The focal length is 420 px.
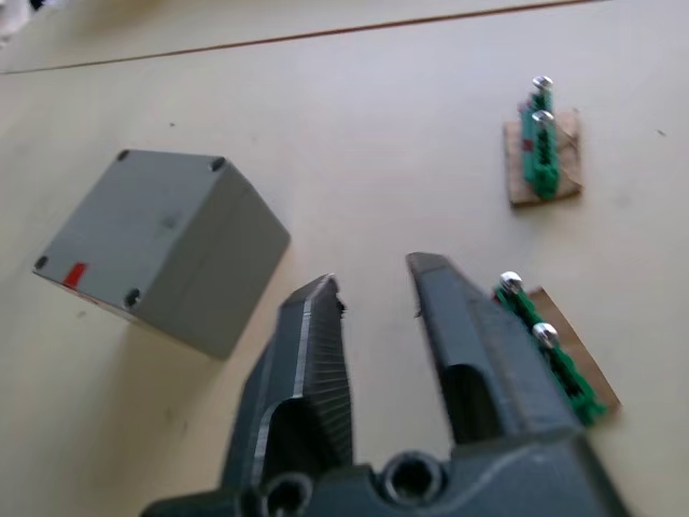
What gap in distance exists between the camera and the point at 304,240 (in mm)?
207

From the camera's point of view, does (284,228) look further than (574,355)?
Yes

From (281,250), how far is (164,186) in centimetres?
6.0

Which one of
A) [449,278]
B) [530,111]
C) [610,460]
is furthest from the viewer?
[530,111]

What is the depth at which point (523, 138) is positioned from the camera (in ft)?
0.57

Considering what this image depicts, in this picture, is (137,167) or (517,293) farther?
(137,167)

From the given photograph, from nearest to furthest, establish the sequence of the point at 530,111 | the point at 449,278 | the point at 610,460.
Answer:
the point at 449,278, the point at 610,460, the point at 530,111

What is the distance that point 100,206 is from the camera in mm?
184

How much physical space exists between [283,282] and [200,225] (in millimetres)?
53

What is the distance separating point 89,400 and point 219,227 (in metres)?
0.12

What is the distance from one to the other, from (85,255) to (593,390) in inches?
7.40

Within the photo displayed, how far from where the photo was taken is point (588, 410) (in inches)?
4.71

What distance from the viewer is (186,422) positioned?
184 millimetres

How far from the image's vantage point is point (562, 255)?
156mm

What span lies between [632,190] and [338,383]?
0.477ft

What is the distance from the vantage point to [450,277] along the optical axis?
0.264 ft

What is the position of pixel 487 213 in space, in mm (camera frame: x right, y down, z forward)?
(59, -18, 175)

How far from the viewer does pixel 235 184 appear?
6.71 inches

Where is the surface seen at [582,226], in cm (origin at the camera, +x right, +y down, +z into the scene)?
(9.0, -1.1, 15.9)

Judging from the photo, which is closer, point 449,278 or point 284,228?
point 449,278

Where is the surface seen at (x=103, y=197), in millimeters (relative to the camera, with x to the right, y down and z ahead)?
(-107, -26, 186)

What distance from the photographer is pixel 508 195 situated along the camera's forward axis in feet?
0.57

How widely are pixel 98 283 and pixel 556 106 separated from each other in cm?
20.5
